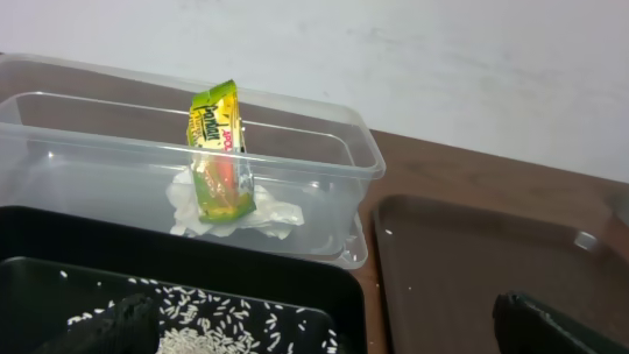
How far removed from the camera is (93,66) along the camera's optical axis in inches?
13.88

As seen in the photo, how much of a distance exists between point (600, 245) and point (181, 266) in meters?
0.462

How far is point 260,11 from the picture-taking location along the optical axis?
52.2cm

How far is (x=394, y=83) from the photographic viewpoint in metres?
0.569

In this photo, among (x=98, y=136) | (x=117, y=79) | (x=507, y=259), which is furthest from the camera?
(x=507, y=259)

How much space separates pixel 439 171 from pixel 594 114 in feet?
0.935

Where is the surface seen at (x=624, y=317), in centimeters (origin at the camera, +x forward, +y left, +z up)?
(35.5, -30.2, -13.6)

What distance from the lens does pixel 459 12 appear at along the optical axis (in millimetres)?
514

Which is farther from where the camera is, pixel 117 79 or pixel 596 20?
pixel 596 20

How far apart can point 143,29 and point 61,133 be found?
348 millimetres

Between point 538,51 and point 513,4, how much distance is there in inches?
3.27

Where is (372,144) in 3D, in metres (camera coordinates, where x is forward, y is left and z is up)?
(0.328, -0.050, 0.028)

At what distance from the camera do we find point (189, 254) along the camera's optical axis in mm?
278

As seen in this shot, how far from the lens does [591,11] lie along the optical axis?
50.9 cm

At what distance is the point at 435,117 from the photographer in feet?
1.952

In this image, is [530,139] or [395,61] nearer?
[395,61]

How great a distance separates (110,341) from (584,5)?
2.138 ft

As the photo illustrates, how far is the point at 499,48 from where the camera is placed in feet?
1.762

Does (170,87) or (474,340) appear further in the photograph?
(170,87)

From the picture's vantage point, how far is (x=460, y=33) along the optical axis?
529 millimetres

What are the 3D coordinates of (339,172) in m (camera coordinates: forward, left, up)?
(0.282, -0.019, 0.003)

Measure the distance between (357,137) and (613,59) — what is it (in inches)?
18.10

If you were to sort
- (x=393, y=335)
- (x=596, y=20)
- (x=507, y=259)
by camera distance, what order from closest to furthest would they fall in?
(x=393, y=335) → (x=507, y=259) → (x=596, y=20)
